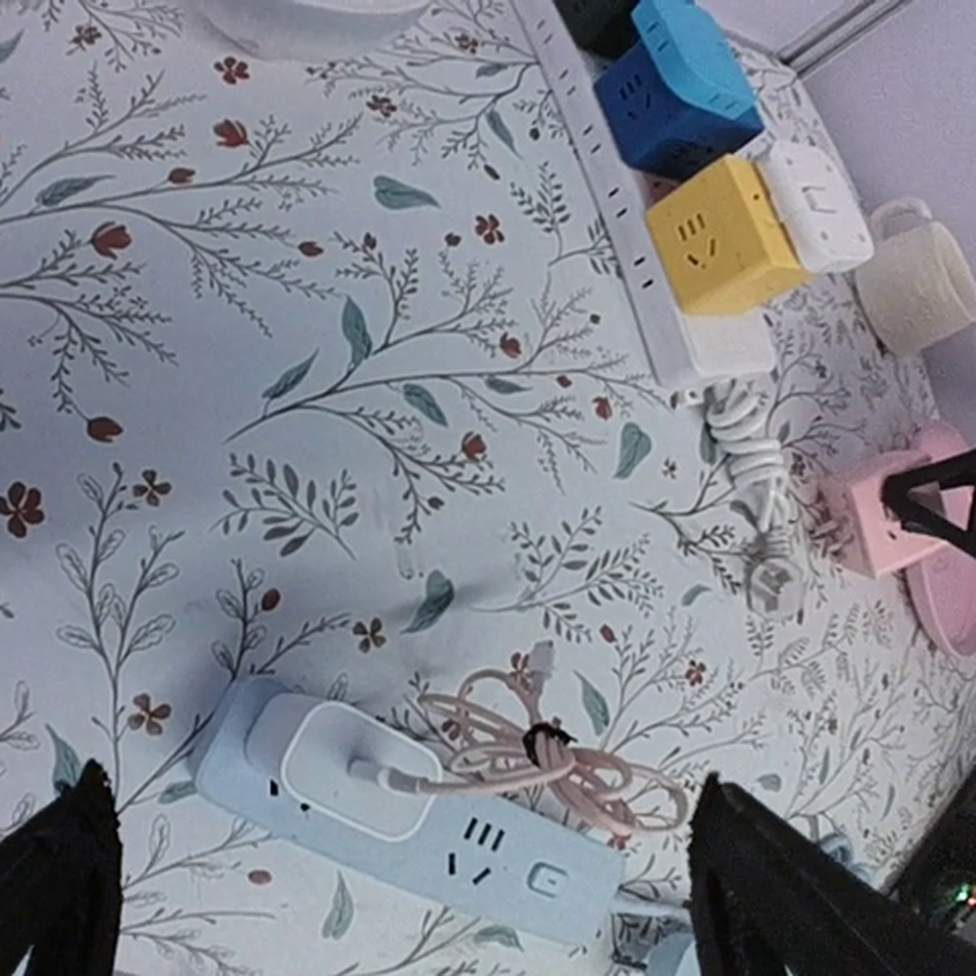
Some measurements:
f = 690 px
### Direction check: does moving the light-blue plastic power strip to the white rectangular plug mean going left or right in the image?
left

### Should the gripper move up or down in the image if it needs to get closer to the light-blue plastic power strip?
down

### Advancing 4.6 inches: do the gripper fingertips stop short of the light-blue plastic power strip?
no

